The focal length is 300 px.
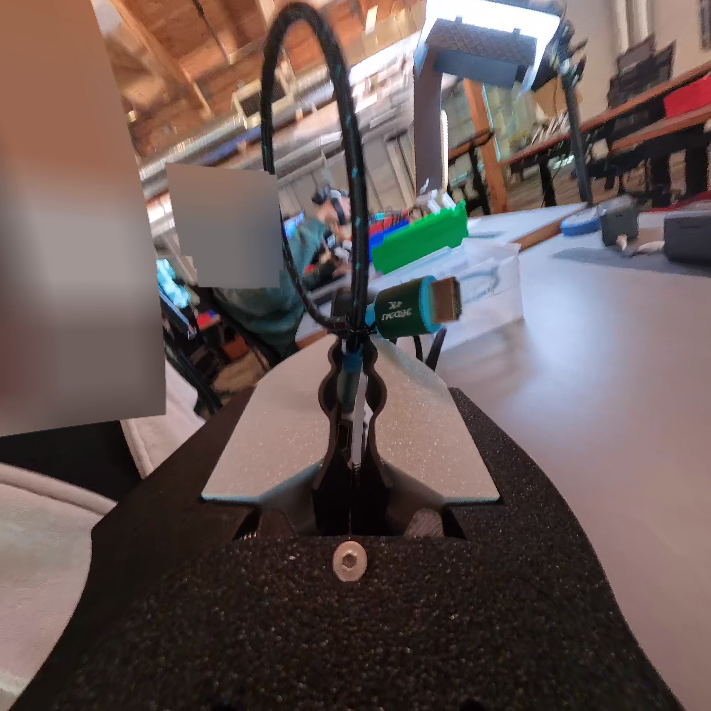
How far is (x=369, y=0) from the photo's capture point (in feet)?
12.01

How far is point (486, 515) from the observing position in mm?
61

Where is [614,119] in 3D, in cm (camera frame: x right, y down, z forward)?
(156.7, -142.8, 180.1)

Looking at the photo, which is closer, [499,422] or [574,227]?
[499,422]

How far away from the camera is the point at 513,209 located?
4.67 m

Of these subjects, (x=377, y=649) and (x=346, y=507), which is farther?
(x=346, y=507)

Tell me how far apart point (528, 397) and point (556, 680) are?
29.9 centimetres

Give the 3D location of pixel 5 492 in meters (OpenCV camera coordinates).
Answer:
(-0.184, 0.072, 0.157)

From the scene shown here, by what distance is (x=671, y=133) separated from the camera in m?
1.52

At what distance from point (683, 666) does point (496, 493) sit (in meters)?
0.16

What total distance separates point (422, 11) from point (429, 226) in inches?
192.60

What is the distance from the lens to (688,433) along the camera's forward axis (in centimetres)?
20.7

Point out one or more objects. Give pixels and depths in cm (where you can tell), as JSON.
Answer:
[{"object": "blue tape roll", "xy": [579, 227], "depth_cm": 61.5}, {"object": "black braided cable", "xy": [348, 127]}, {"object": "clear plastic bin", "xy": [496, 280]}, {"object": "green bin", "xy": [419, 238], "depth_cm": 84.5}]

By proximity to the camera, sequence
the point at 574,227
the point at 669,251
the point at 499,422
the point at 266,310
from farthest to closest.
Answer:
the point at 266,310, the point at 574,227, the point at 669,251, the point at 499,422

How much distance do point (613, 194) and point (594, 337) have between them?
10.862 feet

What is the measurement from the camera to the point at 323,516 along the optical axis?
193mm

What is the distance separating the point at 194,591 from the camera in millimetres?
46

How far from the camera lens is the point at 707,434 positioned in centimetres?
20.1
